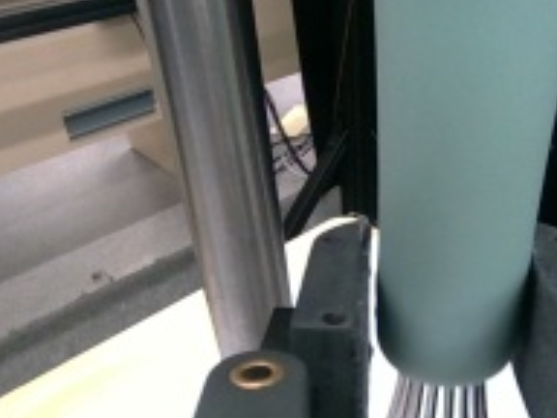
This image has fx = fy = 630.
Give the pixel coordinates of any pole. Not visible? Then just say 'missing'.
(201, 108)

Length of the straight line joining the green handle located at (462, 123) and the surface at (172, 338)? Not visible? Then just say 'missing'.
46.4 cm.

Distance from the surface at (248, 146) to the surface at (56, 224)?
185.4 cm.

